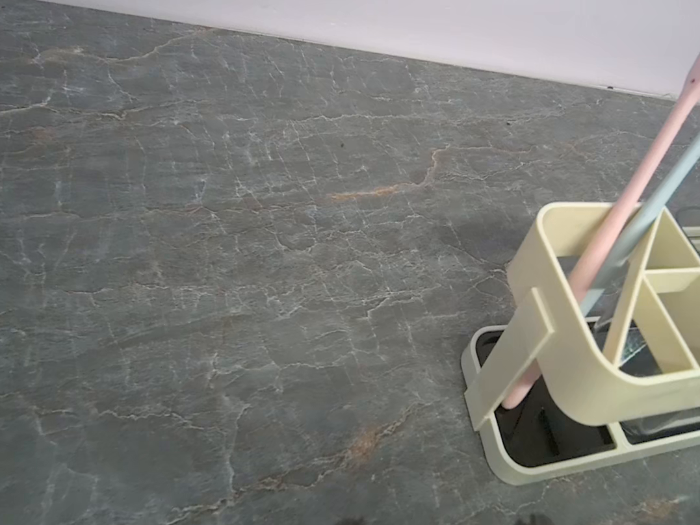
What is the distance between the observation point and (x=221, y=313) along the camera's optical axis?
263 millimetres

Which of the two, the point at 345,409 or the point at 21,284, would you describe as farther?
the point at 21,284

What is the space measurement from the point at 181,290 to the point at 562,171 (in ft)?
1.03

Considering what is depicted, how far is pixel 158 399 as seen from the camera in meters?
0.23

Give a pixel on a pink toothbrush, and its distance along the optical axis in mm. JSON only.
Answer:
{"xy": [655, 159], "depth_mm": 161}

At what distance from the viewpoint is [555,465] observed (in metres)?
0.20

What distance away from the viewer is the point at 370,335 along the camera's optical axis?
260mm

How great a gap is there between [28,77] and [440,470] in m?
0.38

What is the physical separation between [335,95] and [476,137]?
12.7 centimetres

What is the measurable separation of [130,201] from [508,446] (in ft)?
0.87

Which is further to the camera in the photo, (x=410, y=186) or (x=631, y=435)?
(x=410, y=186)

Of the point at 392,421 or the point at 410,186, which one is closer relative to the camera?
the point at 392,421

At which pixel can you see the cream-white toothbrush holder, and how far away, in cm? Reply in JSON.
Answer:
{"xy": [574, 344], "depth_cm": 14.1}

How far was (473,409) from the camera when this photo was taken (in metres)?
0.23

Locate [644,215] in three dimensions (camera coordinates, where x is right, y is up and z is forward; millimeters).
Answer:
(130, 20, 174)

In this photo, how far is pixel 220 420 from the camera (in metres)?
0.23

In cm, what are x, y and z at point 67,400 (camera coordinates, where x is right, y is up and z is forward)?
(-12.8, -6.2, 23.1)

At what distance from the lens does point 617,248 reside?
0.18 m

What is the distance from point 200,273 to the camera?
278 millimetres
